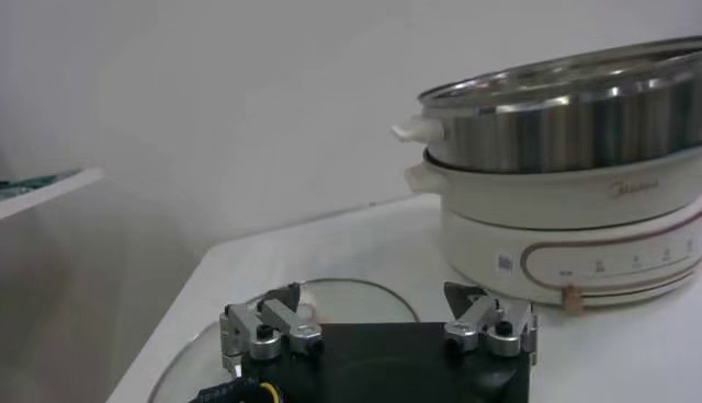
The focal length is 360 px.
Q: Please report the distance between the lens and the steamer at pixel column 570, row 115.
A: 28.5 cm
Q: How far are the steamer at pixel column 570, row 115 and the cover at pixel column 330, row 301 from each other?
A: 33.1 cm
Q: What is the depth value of the cover at pixel column 330, row 301?
A: 45.9 cm
